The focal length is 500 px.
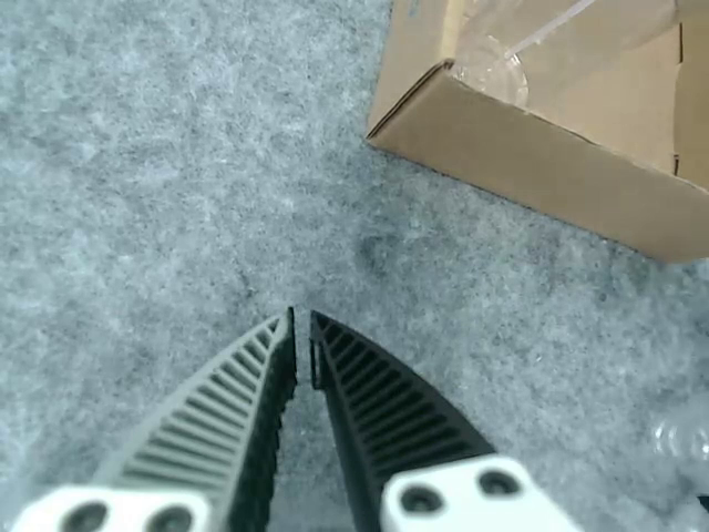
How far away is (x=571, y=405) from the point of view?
18.6 centimetres

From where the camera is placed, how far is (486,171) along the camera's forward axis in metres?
0.175

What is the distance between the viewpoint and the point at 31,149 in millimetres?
150

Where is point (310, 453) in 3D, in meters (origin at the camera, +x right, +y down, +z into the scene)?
(-0.013, 0.056, 0.157)

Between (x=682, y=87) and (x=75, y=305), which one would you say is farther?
(x=682, y=87)

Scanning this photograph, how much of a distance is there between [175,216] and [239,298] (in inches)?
1.29

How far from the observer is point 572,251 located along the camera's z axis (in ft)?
0.649

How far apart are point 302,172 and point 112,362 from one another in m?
0.085

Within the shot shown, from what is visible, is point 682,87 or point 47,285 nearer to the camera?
point 47,285

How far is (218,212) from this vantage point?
162 mm

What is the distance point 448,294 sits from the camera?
0.180m

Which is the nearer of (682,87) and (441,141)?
(441,141)

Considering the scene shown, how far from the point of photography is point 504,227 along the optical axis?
191mm

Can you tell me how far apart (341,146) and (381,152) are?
15 millimetres

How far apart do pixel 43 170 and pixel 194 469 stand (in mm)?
111

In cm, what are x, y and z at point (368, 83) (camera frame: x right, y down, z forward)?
(0.6, -7.0, 18.5)

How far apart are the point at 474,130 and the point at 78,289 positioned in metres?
0.127

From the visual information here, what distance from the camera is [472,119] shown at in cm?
14.7

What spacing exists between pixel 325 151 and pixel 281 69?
0.107 feet

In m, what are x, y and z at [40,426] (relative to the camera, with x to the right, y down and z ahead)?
(-0.087, 0.042, 0.139)

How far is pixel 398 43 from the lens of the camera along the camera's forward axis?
0.172 metres
